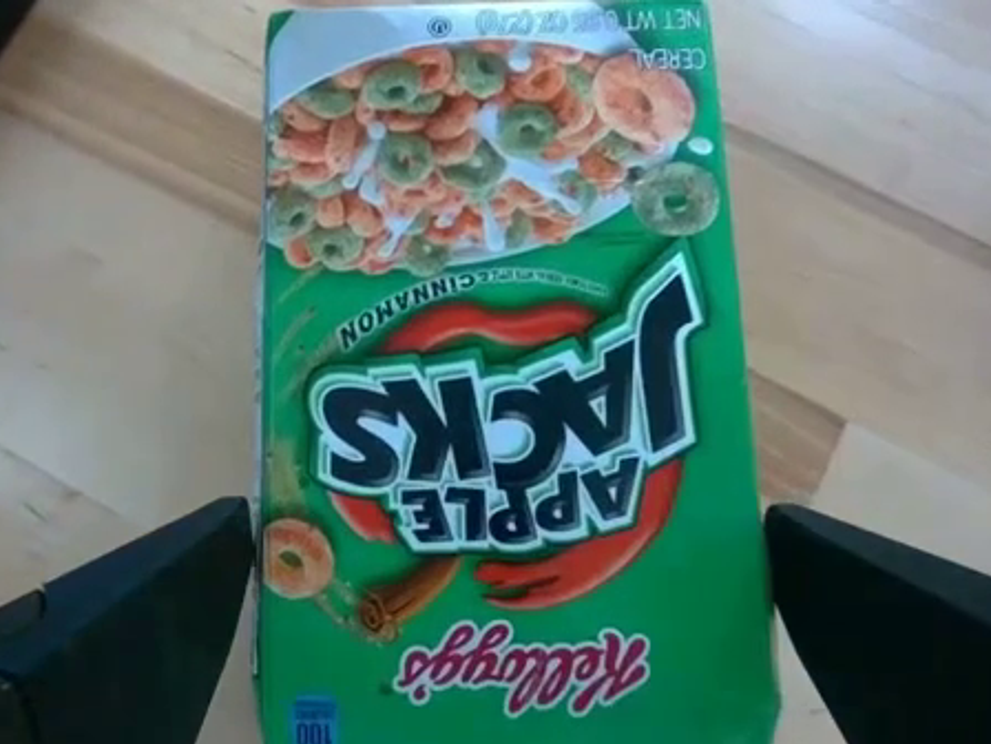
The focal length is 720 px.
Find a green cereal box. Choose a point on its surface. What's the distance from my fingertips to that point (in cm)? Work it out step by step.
Where the fingertips would meet: at (510, 530), depth ~ 11.0 cm
Green cereal box: at (514, 607), depth ~ 10.3 cm
Forward = object depth - fingertip depth = 10.3 - 11.0 = -0.7 cm
Right of the fingertips ~ 0.0 cm
Down from the fingertips ~ 1.0 cm
Straight-line distance = sqrt(forward**2 + right**2 + down**2) = sqrt((-0.7)**2 + 0.0**2 + 1.0**2) = 1.2 cm
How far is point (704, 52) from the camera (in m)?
0.12
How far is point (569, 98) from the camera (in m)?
0.12
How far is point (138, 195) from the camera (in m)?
0.16
